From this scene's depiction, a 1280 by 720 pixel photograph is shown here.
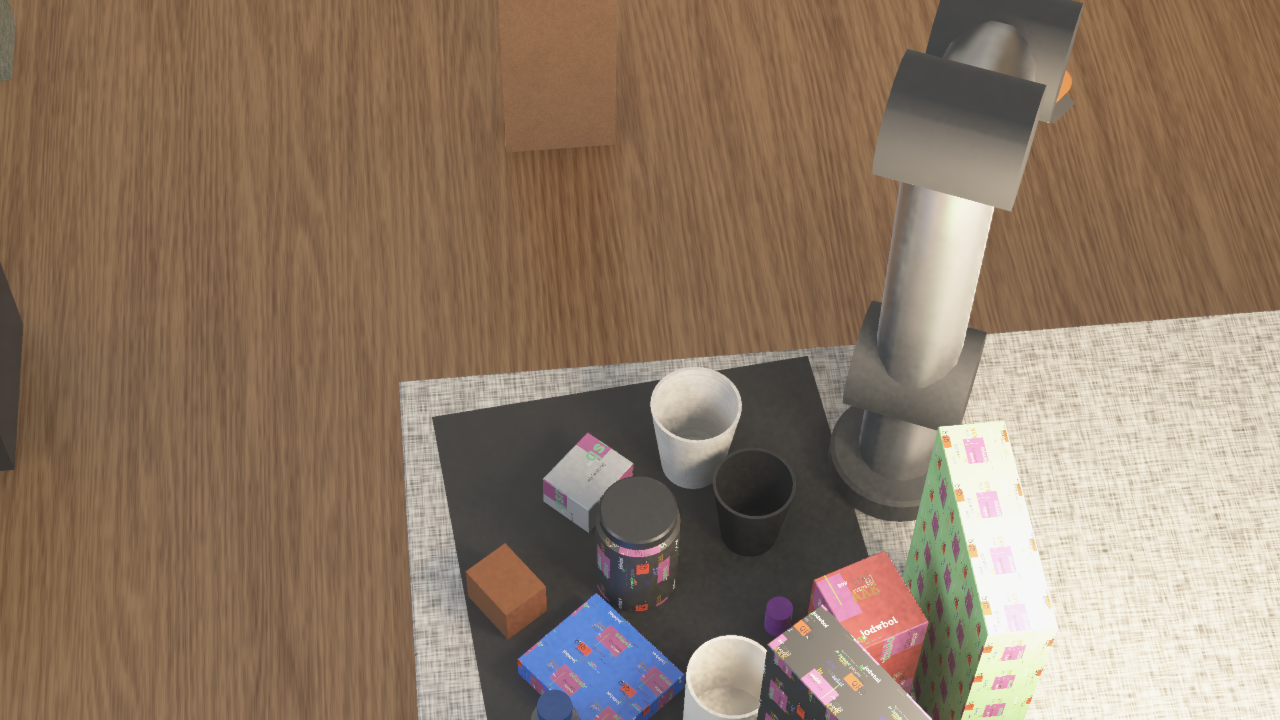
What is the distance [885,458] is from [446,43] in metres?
1.711

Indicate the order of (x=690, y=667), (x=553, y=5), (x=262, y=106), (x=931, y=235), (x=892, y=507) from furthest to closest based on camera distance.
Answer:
(x=262, y=106)
(x=553, y=5)
(x=892, y=507)
(x=690, y=667)
(x=931, y=235)

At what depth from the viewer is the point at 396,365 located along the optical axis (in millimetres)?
3193

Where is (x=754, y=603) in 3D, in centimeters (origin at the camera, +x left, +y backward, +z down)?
(-10.6, -203.4, 22.6)

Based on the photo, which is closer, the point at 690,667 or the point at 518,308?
the point at 690,667

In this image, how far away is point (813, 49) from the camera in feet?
11.676

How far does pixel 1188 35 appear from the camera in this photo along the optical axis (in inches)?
141.33

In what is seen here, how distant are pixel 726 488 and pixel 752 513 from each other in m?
0.052

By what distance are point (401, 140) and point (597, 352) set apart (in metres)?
0.508

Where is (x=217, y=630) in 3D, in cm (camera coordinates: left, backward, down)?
(56.8, -294.4, 36.3)

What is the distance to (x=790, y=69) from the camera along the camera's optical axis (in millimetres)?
3533

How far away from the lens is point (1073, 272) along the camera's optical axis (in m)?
3.309

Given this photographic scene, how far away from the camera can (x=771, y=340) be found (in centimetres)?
322.9

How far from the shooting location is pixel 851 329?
10.639ft

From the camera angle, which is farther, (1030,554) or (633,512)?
(633,512)

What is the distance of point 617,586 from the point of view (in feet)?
6.532

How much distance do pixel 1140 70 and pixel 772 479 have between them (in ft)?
5.736
